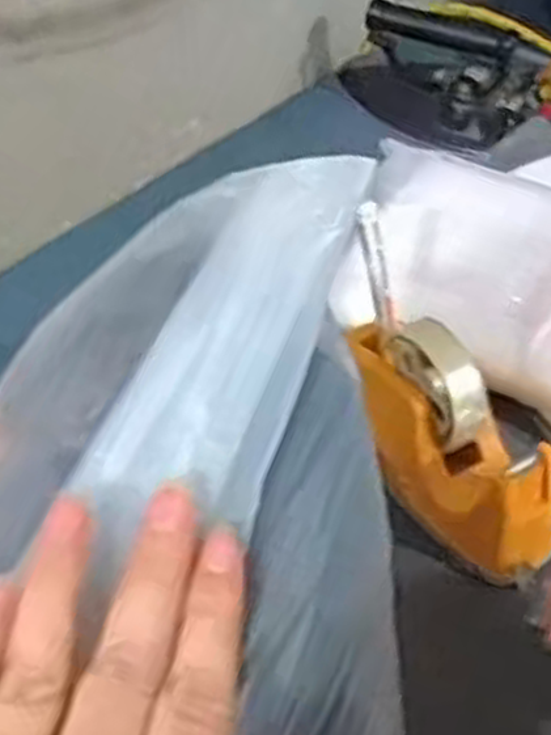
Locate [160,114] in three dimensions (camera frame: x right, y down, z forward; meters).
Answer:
(-0.110, -0.241, 0.947)

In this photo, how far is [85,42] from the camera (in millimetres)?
828

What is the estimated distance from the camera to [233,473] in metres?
0.309

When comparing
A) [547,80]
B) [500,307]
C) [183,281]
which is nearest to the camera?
[183,281]

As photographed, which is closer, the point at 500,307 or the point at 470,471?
the point at 470,471

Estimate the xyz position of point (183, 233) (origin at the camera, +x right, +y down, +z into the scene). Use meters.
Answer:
(-0.032, -0.048, 0.358)

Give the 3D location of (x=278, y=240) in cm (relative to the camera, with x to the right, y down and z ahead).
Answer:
(0.1, -4.4, 35.0)

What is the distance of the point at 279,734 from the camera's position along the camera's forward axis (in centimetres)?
29.6

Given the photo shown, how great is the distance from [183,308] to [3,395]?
0.229 feet

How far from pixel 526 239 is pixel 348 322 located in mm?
180

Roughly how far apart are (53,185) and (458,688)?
0.526 metres

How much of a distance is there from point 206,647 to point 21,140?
64.1cm

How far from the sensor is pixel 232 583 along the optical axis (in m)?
0.288

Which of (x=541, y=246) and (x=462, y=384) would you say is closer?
(x=462, y=384)

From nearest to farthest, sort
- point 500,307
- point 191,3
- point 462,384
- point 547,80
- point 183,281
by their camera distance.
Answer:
1. point 183,281
2. point 462,384
3. point 500,307
4. point 191,3
5. point 547,80

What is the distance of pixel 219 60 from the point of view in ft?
3.219

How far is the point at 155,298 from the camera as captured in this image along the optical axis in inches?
13.50

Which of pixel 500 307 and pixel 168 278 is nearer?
pixel 168 278

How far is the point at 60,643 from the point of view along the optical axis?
0.268m

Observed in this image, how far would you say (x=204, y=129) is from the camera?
3.280 ft

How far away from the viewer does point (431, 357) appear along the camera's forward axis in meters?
0.689

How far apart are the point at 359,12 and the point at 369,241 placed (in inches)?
19.45

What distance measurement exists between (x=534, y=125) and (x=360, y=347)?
0.379 meters
